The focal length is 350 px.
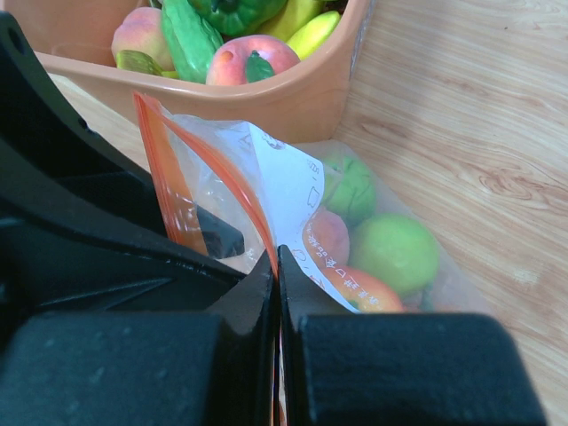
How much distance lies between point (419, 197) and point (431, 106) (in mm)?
98

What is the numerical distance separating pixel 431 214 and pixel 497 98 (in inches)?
5.39

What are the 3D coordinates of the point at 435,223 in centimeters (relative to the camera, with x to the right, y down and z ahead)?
(14.4, 1.1, 31.8)

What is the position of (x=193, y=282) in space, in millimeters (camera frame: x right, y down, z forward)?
(-29, 24, 115)

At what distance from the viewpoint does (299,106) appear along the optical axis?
233 mm

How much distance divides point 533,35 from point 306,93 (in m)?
0.293

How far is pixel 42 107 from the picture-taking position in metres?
0.110

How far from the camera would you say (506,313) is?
28.8 centimetres

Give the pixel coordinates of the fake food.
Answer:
(395,253)

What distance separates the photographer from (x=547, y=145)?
0.317 metres

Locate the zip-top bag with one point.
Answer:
[284, 177]

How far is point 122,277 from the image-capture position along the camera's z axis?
0.102 meters

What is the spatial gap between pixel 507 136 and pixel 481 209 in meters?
0.078

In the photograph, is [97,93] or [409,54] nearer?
[97,93]

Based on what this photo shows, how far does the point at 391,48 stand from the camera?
37.3 centimetres

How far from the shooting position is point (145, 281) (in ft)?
0.350

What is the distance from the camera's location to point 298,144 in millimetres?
299

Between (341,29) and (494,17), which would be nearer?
(341,29)

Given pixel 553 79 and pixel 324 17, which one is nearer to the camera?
pixel 324 17
